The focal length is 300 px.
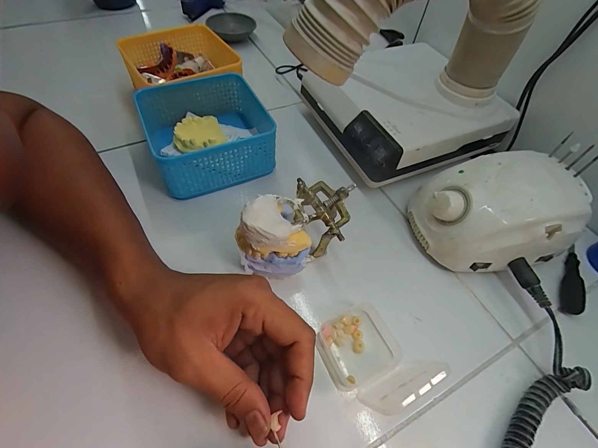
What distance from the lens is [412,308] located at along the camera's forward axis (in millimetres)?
281

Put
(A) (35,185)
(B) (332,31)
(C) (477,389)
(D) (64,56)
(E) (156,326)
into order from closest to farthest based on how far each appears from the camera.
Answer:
(E) (156,326) → (B) (332,31) → (C) (477,389) → (A) (35,185) → (D) (64,56)

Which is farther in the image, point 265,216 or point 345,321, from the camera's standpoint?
point 345,321

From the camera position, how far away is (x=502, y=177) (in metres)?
0.276

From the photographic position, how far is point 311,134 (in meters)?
0.472

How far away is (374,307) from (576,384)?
0.519ft

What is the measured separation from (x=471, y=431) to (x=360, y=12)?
12.64 inches

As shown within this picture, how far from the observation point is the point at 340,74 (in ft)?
0.777

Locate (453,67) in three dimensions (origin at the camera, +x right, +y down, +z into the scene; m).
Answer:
(0.175, -0.178, 0.337)

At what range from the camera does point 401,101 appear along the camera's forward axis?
36.4 centimetres

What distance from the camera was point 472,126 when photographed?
342mm

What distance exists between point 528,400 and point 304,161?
1.289 feet

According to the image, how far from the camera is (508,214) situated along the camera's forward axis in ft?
0.858

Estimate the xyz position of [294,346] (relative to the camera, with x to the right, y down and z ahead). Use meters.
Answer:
(-0.003, 0.079, 0.193)

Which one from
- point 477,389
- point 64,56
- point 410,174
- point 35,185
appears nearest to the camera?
point 477,389

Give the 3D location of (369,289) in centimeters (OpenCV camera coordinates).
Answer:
(6.9, 6.4, 29.1)

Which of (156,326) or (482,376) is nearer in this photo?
(156,326)

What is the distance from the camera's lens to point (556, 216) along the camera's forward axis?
0.260 meters

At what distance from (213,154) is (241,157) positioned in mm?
33

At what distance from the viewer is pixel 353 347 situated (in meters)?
0.256

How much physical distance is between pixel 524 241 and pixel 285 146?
0.343 meters

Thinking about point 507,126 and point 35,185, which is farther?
point 507,126

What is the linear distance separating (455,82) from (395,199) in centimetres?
14.7
